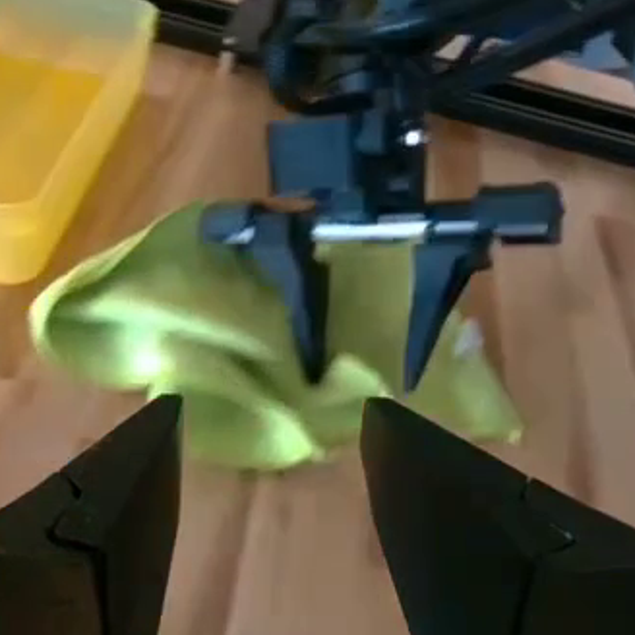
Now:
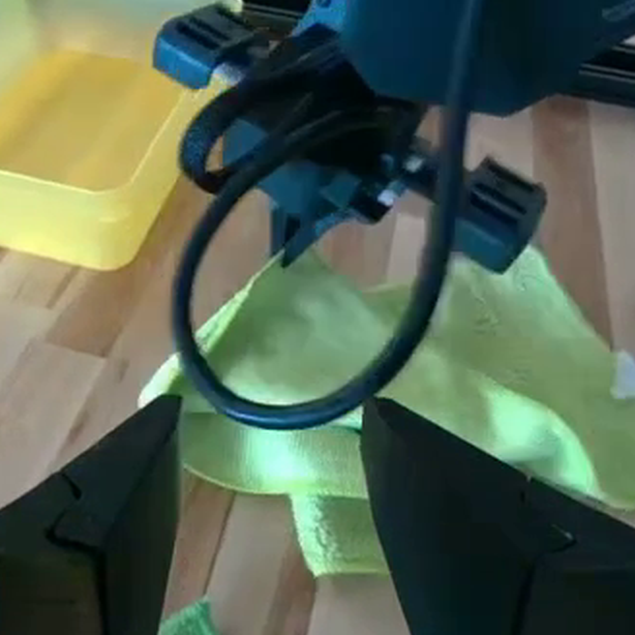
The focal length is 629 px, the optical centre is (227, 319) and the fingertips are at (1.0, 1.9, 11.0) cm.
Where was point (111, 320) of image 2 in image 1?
[17, 338]
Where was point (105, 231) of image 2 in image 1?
[10, 244]
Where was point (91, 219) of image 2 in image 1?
out of view
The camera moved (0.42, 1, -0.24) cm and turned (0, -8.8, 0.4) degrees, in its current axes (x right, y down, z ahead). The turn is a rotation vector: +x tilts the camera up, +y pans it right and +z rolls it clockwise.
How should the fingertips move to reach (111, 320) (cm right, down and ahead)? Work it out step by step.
Match in image 1: (17, 338)
Lens distortion: small
Without the rotation = (17, 338) rotated by (0, 8.8, -0.4) degrees = (120, 338)
Disparity in y = 338 − 320 = 18 px
Pixels from centre = 338 − 319 = 19 px
Depth = (focal length × move down − pixels from centre × move ahead) / disparity = (629 × 1 − 19 × (-0.24)) / 18 = (629 − (-4.56)) / 18 = 633.56 / 18 = 35.2 cm
Right of the camera = (x − centre x) × depth / focal length = (111 − 227) × 35.2 / 629 = -6.5 cm
Down from the camera = (y − centre y) × depth / focal length = (320 − 319) × 35.2 / 629 = 0.1 cm
Offset = (right, down, depth) − fingertips = (-6.5, 0.1, 35.2) − (1.0, 1.9, 11.0) = (-7.5, -1.8, 24.2) cm
If I closed now, would that point be between the fingertips? no
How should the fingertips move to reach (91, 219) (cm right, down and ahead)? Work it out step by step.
Match in image 1: out of view, so can't triangulate
Depth by eye ≈ 34.4 cm
Right of the camera = (x − centre x) × depth / focal length = (91 − 227) × 34.4 / 629 = -7.4 cm
Down from the camera = (y − centre y) × depth / focal length = (219 − 319) × 34.4 / 629 = -5.5 cm
Offset = (right, down, depth) − fingertips = (-7.4, -5.5, 34.4) − (1.0, 1.9, 11.0) = (-8.4, -7.4, 23.4) cm
If I closed now, would that point be between the fingertips? no
